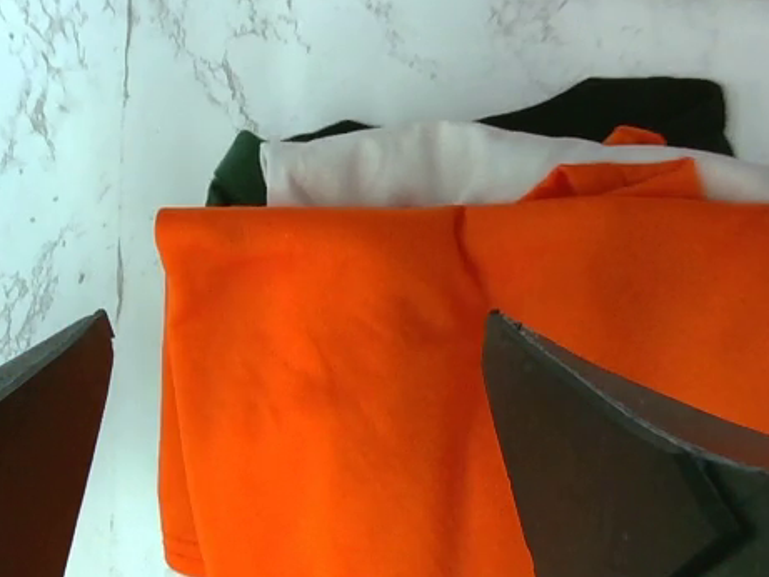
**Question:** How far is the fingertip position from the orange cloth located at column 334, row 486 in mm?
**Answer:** The orange cloth located at column 334, row 486 sits 94 millimeters from the gripper's fingertips.

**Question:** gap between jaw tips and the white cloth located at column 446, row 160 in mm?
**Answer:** Measured at the fingertips, my distance to the white cloth located at column 446, row 160 is 116 millimeters.

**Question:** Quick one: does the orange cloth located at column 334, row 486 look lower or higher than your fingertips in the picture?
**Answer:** The orange cloth located at column 334, row 486 is lower in the picture.

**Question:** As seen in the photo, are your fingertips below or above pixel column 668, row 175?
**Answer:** In the photo, the fingertips are below pixel column 668, row 175.

